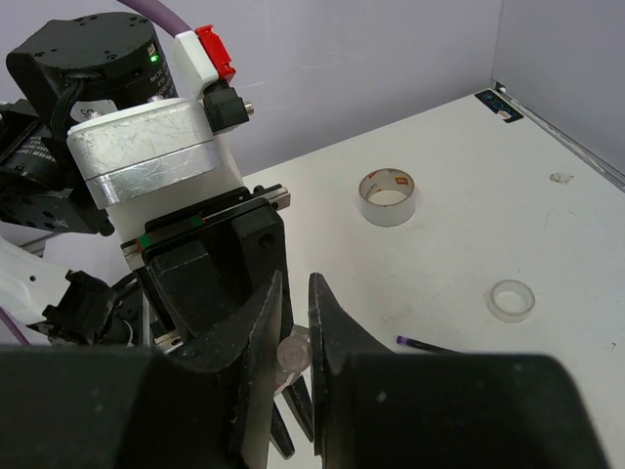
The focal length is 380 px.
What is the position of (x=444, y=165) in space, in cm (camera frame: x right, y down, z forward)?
(20.7, -11.7, 59.9)

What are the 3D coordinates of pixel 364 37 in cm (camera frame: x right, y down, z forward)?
(9.0, -35.3, 66.2)

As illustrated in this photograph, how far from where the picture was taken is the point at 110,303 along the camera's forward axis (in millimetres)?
497

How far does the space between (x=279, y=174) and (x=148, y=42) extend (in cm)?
49.7

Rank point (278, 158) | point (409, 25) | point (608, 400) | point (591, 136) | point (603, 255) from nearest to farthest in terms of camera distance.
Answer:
point (608, 400), point (603, 255), point (591, 136), point (409, 25), point (278, 158)

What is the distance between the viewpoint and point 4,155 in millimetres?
207

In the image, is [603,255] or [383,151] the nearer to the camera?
[603,255]

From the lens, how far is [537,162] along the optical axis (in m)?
0.562

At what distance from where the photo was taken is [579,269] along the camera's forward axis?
0.455m

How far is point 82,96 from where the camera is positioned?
179mm

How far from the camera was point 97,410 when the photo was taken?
0.031 m

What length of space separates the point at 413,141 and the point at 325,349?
0.622m

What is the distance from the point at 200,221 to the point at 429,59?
2.323 feet

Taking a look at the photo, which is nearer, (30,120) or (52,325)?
(30,120)

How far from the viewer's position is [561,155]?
559 mm

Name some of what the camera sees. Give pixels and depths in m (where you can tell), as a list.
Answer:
- smaller clear tape roll (511, 299)
- thin dark pen (431, 348)
- clear cap (293, 353)
- beige tape roll (389, 195): 0.571 m

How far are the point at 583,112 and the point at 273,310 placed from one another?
2.334 feet

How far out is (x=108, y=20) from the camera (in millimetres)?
182
